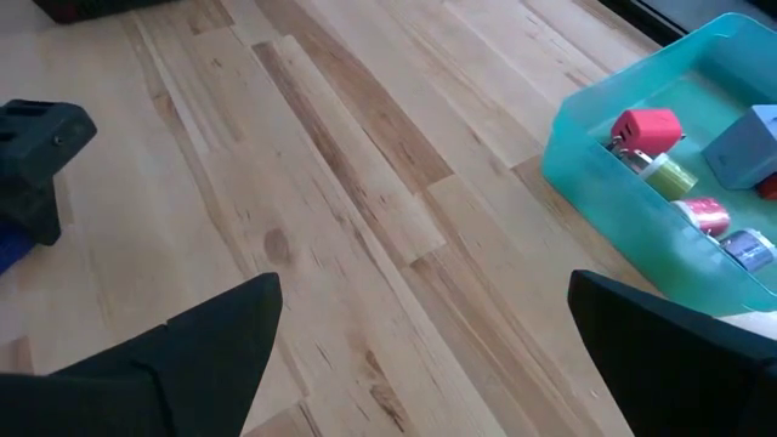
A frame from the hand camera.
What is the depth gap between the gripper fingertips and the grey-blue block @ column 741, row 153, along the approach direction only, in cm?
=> 22.8 centimeters in the pointing direction.
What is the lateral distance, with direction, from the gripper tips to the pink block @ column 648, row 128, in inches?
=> 7.8 inches right, roughly.
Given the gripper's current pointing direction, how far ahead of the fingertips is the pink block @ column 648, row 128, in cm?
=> Roughly 23.5 centimeters ahead of the tips.
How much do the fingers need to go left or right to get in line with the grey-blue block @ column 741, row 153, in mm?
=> Around 276 millimeters right.
